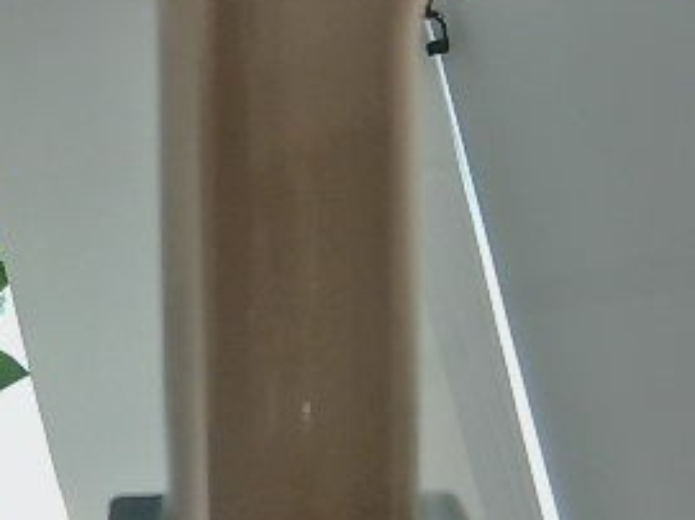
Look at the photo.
In camera coordinates, the surface at (316, 108) has a depth of 14.4 centimeters.
In this image, the depth of the surface at (347, 49) is roughly 14.5 centimeters.
In the real scene, the surface at (198, 413) and the surface at (239, 380) are separated by 0.6 centimeters, point to point.
The surface at (239, 380) has a depth from the camera of 14.3 centimeters.
The real-world distance between the surface at (255, 388) and the surface at (221, 280) is approximately 1.4 centimeters.
